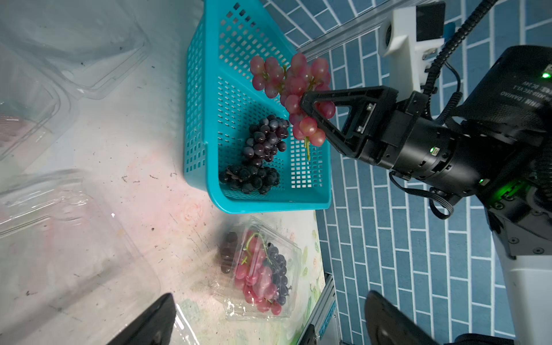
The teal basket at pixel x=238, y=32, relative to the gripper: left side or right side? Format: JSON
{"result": "left"}

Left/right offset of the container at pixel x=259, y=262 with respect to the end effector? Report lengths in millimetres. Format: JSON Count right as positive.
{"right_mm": -15}

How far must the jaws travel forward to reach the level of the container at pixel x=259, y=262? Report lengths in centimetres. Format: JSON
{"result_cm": 14.4}

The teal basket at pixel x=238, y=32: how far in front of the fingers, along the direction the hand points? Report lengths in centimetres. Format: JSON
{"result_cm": 27.1}

